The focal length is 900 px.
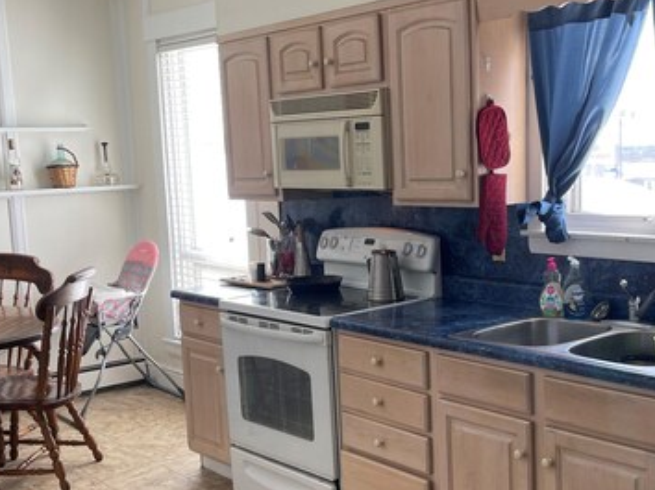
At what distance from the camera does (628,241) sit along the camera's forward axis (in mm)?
3054

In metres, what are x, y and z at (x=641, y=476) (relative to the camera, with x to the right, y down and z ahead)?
(0.85, 0.63, 2.36)

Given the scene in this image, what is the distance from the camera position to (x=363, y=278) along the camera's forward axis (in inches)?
159

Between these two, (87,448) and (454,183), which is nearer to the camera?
(454,183)

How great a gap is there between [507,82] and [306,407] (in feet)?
4.84

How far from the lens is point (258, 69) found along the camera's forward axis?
4.23 metres

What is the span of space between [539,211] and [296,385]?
1.17 meters

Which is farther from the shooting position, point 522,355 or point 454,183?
point 454,183

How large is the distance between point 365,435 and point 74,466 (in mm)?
2020

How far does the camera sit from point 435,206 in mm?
3540

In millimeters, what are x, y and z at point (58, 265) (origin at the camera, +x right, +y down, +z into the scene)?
(-1710, 136, 5993)

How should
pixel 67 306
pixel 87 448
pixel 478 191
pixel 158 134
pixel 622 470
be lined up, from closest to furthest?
pixel 622 470
pixel 478 191
pixel 67 306
pixel 87 448
pixel 158 134

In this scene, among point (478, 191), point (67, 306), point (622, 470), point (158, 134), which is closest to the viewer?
point (622, 470)

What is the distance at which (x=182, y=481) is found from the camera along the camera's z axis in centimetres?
437

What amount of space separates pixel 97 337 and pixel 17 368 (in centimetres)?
44

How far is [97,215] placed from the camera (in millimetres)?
6103

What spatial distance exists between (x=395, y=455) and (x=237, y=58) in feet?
6.89

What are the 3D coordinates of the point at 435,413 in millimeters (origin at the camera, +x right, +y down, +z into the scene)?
(366, 570, 3014)

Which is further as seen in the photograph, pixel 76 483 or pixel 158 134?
pixel 158 134

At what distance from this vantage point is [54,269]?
5.99m

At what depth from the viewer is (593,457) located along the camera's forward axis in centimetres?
249

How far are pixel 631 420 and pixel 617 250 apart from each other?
889 millimetres

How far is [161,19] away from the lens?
18.4 feet
